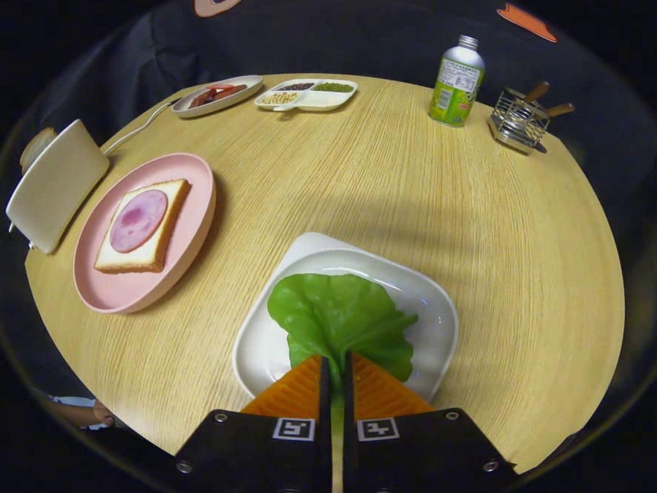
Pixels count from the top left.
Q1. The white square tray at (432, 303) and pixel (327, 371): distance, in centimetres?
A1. 9.5

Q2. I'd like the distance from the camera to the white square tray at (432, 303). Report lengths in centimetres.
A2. 16.1

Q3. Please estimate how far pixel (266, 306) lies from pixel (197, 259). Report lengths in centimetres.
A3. 8.8

